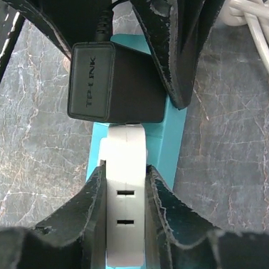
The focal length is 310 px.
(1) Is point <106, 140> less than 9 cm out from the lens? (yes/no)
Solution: no
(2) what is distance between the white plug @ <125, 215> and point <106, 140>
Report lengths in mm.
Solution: approximately 33 mm
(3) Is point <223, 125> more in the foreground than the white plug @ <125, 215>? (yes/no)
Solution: no
